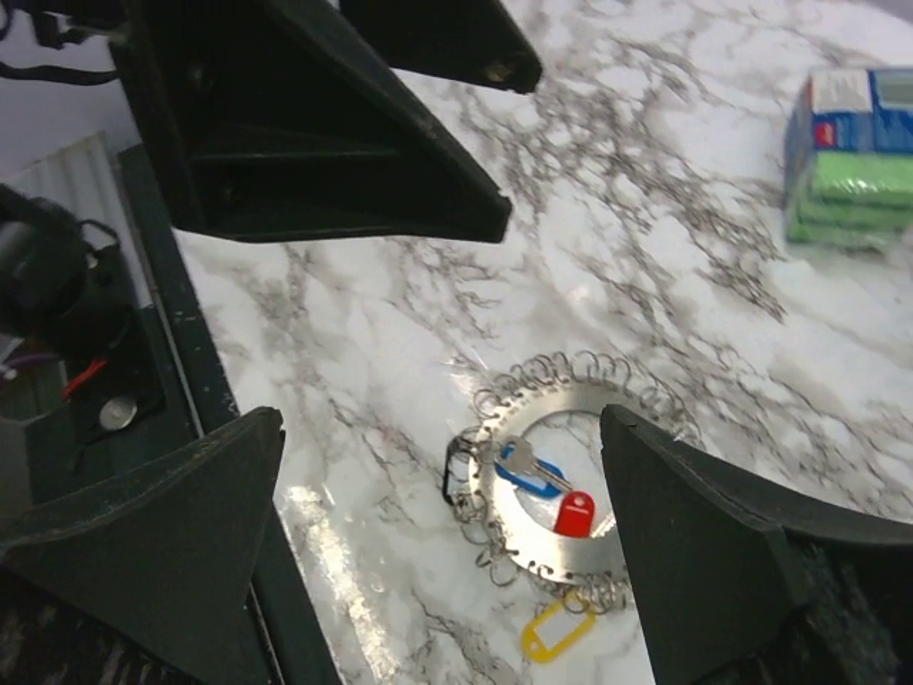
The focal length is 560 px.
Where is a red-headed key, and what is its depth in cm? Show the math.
Location: (578, 510)
Edge pixels: (570, 535), (581, 491)
Apparent size = sqrt((581 - 570)**2 + (535 - 491)**2) = 45 px
Actual size ~ 2.8 cm
Depth = focal length * actual size / apparent size = 560 * 2.8 / 45 = 34.8 cm
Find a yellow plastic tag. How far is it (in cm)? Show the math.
Location: (557, 628)
Edge pixels: (525, 654), (575, 613)
Apparent size = sqrt((575 - 525)**2 + (654 - 613)**2) = 65 px
Actual size ~ 3.7 cm
Depth = focal length * actual size / apparent size = 560 * 3.7 / 65 = 31.9 cm
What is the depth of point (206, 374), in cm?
45.4
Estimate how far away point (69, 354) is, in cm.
45.3
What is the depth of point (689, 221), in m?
0.45
